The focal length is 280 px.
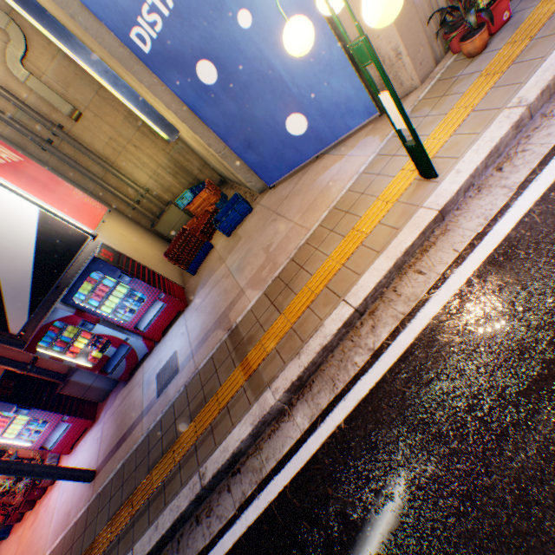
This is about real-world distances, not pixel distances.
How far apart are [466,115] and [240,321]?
412 cm

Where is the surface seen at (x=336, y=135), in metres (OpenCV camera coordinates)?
(1.08, -2.59, 5.06)

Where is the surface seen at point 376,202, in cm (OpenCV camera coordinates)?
(133, -100, 372)

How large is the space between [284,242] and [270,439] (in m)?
2.99

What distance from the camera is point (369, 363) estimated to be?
2.85 m

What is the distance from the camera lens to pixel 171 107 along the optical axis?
17.7ft

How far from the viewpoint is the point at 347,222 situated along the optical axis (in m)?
3.93

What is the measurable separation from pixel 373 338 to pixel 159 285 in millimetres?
4773

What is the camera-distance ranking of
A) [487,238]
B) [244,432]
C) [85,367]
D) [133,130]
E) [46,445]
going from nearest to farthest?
[487,238] → [244,432] → [85,367] → [46,445] → [133,130]

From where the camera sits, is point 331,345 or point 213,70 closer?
point 331,345

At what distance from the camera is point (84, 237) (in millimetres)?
5574

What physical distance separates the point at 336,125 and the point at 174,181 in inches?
243

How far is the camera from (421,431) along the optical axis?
2.25 metres

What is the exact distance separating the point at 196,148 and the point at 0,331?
247 inches

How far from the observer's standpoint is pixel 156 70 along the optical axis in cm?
469

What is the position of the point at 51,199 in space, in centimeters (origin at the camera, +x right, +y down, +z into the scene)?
(-464, -159, 570)

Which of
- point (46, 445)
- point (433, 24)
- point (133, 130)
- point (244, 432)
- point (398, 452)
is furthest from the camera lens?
point (133, 130)

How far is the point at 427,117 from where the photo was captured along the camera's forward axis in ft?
12.8

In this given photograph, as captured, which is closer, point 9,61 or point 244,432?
point 244,432

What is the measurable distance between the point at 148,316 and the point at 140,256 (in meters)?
1.59

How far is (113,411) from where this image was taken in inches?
245

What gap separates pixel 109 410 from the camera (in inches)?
251
